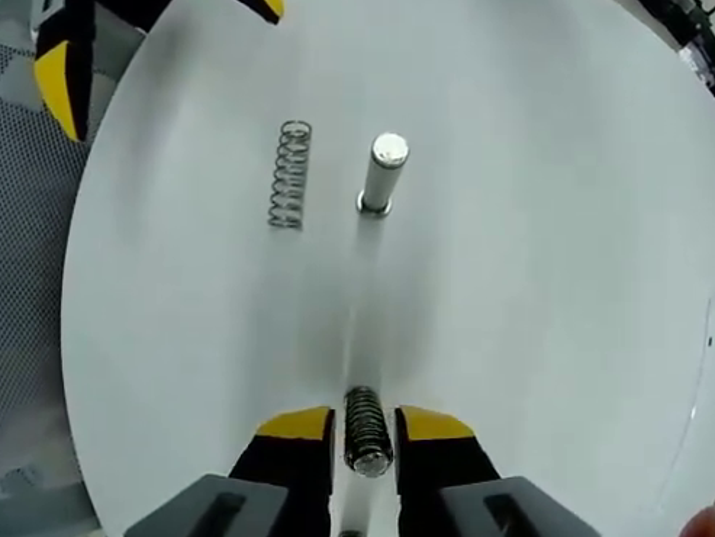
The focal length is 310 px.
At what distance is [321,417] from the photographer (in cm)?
9.6

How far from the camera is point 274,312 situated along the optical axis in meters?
0.135

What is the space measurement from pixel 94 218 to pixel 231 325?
0.117m

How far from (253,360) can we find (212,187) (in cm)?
8.8

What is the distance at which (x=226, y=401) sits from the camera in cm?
12.9

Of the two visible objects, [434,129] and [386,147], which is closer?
[386,147]

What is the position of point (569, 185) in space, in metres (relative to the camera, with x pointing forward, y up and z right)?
(0.150, 0.051, 0.128)

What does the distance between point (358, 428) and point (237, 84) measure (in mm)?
187

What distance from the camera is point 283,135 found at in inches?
5.67

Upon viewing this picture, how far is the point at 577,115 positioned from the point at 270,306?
235 millimetres

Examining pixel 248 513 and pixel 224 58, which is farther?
pixel 224 58

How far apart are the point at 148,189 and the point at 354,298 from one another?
12.8 cm

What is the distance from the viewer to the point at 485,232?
144 millimetres

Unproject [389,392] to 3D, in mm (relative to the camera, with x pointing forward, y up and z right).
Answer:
(133, -57, 15)

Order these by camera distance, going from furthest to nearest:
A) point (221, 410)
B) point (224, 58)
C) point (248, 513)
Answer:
point (224, 58)
point (221, 410)
point (248, 513)

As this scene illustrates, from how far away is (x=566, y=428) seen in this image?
134 millimetres

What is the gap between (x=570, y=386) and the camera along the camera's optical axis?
0.450 feet

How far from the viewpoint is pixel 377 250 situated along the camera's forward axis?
14.0cm

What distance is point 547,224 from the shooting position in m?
0.146

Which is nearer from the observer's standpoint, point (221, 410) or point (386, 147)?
point (386, 147)

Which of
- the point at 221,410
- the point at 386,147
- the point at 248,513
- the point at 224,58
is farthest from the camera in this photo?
the point at 224,58

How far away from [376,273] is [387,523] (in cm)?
13.7

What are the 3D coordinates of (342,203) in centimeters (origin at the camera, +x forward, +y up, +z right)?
(14.2, 3.0, -0.7)
